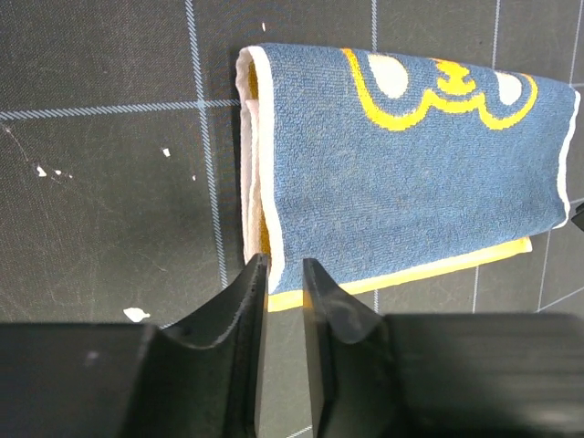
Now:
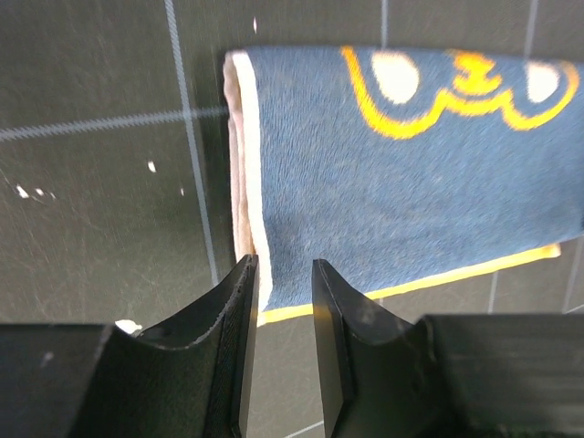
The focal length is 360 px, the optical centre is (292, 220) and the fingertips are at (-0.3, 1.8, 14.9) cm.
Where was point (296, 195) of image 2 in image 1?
[303, 180]
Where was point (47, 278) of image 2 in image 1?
[59, 261]
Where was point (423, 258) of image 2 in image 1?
[416, 245]
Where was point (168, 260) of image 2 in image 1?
[178, 246]
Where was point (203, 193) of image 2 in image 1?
[213, 181]
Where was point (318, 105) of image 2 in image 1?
[324, 95]
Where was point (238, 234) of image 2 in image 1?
[248, 218]
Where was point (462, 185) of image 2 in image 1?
[446, 179]
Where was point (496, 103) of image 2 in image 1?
[473, 104]
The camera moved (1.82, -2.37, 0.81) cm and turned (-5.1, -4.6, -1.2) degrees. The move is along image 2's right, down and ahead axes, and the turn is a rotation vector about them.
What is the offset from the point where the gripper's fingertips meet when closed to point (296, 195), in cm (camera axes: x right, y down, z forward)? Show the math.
Match in image 1: (303, 180)
Lens distortion: small
Corrected for the turn = (303, 180) rotated by (5.1, 4.6, 1.2) degrees = (334, 147)
Shift in y = 147 - 195 = -48 px
Pixels from centre = 147 - 220 = -73 px
Depth = (focal length * move down - pixels from centre * move ahead) / shift = (360 * (-2.37) - (-73) * 0.81) / (-48) = (-853.2 - (-59.13)) / (-48) = -794.07 / (-48) = 16.5 cm
Right of the camera = (x - centre x) * depth / focal length = (296 - 292) * 16.5 / 360 = 0.2 cm
Down from the camera = (y - centre y) * depth / focal length = (195 - 220) * 16.5 / 360 = -1.1 cm
Offset = (right, down, depth) - fingertips = (0.2, -1.1, 16.5) - (-0.3, 1.8, 14.9) = (0.5, -2.9, 1.6) cm
Between the fingers? no
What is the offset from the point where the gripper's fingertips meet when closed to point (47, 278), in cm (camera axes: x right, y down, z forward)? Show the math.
Match in image 1: (59, 261)
Lens distortion: small
Corrected for the turn = (59, 261) rotated by (5.1, 4.6, 1.2) degrees = (99, 223)
Shift in y = 223 - 278 = -55 px
Pixels from centre = 223 - 220 = 3 px
Depth = (focal length * move down - pixels from centre * move ahead) / shift = (360 * (-2.37) - 3 * 0.81) / (-55) = (-853.2 - 2.43) / (-55) = -855.63 / (-55) = 15.6 cm
Right of the camera: about -10.8 cm
Down from the camera: about 2.5 cm
Offset = (right, down, depth) - fingertips = (-10.8, 2.5, 15.6) - (-0.3, 1.8, 14.9) = (-10.5, 0.7, 0.7) cm
Between the fingers? no
